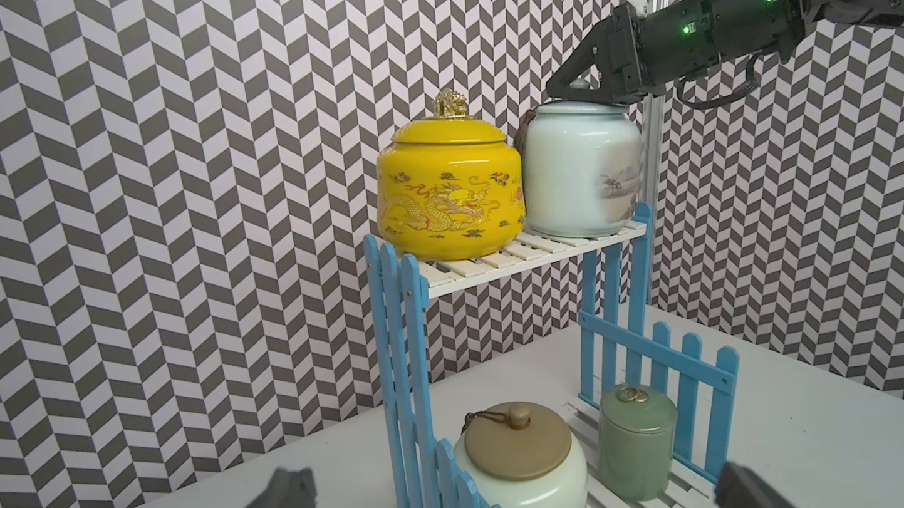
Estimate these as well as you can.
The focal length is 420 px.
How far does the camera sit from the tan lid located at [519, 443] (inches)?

15 inches

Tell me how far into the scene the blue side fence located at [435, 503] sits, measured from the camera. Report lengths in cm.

36 centimeters

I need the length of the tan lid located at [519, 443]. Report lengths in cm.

10 centimeters

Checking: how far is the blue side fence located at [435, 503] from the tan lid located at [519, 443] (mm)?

86 millimeters

